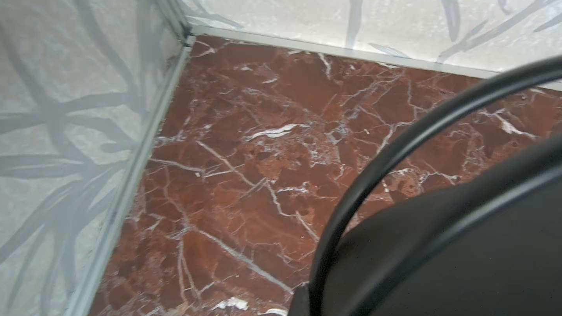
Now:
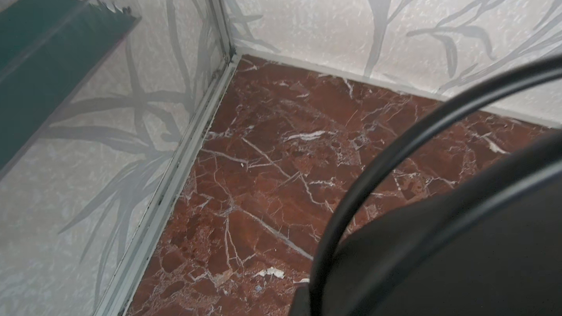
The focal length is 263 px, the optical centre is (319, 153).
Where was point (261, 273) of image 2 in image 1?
[220, 305]
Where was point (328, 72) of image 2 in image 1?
[301, 48]
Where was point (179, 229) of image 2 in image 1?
[127, 258]
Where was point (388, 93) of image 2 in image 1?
[375, 68]
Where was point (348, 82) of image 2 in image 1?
[324, 58]
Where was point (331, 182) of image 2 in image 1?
[303, 188]
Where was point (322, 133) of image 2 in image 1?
[292, 126]
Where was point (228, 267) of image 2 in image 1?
[183, 300]
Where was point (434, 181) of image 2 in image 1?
[431, 177]
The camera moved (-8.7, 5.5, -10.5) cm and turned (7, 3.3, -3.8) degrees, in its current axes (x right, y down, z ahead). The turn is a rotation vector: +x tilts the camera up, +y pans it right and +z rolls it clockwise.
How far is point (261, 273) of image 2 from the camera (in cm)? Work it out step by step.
Match in image 1: (220, 305)
Lens distortion: small, but non-square pixels can throw off triangulation
Estimated depth ≈ 47.6 cm
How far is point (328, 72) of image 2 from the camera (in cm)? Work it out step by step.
Match in image 1: (301, 48)
Lens distortion: small, but non-square pixels can throw off triangulation
Estimated depth ≈ 70.1 cm
